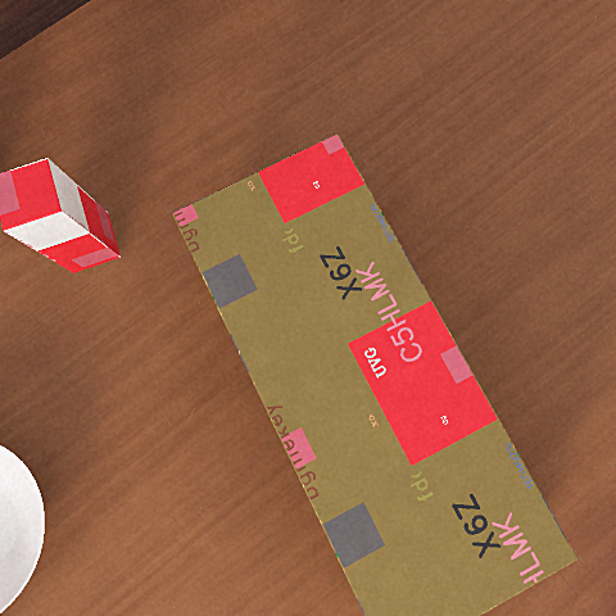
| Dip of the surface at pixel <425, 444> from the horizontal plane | 0° |
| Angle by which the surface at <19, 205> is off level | 0° |
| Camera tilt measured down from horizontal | 76° |
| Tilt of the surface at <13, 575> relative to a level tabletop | 44° |
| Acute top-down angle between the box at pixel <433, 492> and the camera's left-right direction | 64° |
